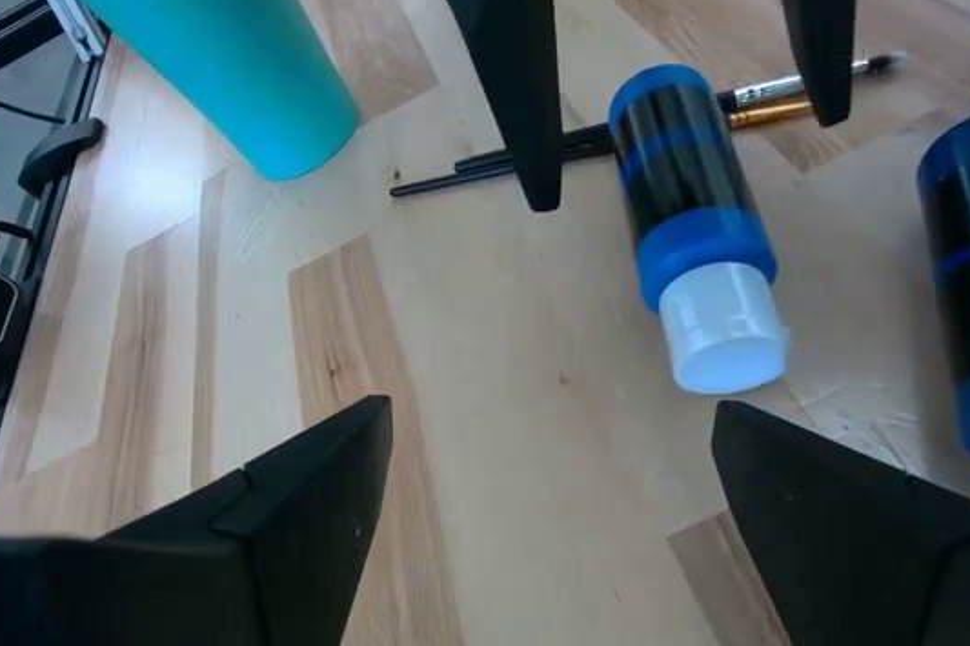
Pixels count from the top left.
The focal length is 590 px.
offset fingertips→the thin brush at (483,161), gripper frame, all three axes
1) left 1.7 cm; up 3.2 cm; forward 14.4 cm
2) left 1.7 cm; down 3.2 cm; forward 14.4 cm

1

